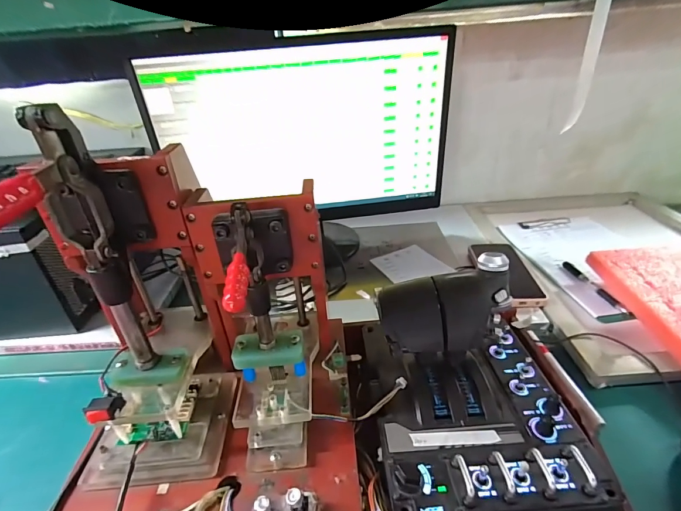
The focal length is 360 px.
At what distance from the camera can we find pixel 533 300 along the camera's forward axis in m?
0.537

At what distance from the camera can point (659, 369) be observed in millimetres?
448

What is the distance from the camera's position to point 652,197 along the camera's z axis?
86.2 cm

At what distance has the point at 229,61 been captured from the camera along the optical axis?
0.551 m

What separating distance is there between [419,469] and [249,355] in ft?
0.562

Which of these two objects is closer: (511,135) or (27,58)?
(27,58)

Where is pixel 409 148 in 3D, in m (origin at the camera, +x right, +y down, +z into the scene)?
(0.125, -0.194, 0.655)

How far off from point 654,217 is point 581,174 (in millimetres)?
168

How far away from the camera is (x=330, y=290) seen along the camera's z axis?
627mm

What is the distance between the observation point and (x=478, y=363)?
1.288 feet

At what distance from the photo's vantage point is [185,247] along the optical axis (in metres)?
0.302

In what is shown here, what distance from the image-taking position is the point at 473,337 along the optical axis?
37.6 centimetres

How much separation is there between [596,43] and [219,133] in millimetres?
530

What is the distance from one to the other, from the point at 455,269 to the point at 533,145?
40.4 centimetres

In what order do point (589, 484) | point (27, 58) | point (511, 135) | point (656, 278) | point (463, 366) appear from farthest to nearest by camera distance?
point (511, 135), point (27, 58), point (656, 278), point (463, 366), point (589, 484)

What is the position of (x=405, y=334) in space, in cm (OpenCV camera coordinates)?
(6.8, 8.4, 38.1)

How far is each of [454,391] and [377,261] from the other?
350 mm

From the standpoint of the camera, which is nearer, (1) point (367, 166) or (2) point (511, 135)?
(1) point (367, 166)

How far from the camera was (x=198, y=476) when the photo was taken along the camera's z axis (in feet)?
1.002

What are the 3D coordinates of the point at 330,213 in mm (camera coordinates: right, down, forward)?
(-21, -85, 724)

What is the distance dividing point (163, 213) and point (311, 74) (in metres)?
0.405

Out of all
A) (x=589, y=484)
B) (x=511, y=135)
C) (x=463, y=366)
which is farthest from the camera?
(x=511, y=135)
